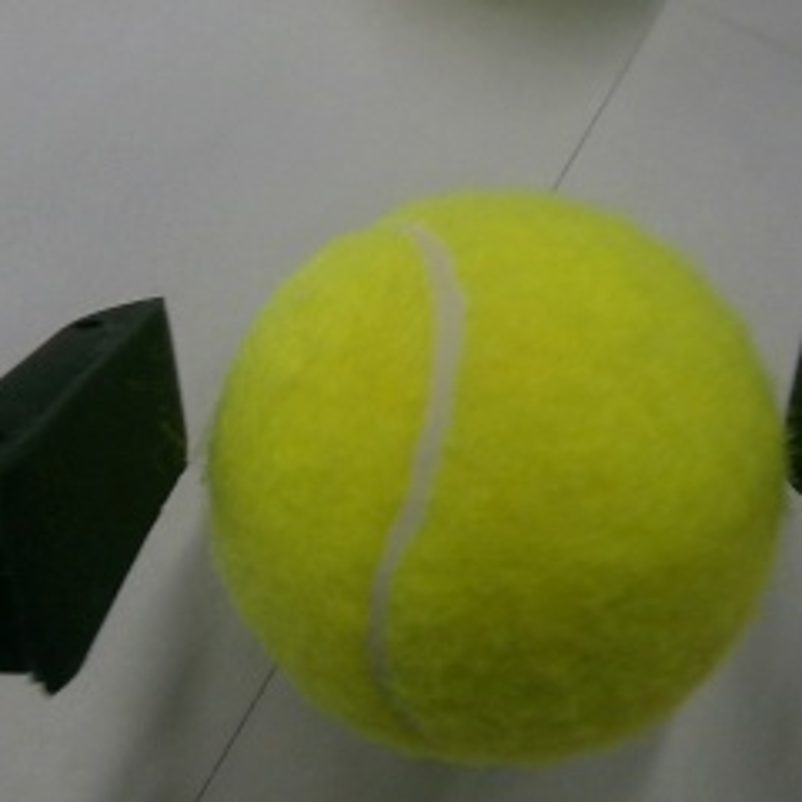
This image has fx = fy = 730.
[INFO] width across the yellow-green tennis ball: 5.7 cm.
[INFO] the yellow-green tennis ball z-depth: 5.8 cm.
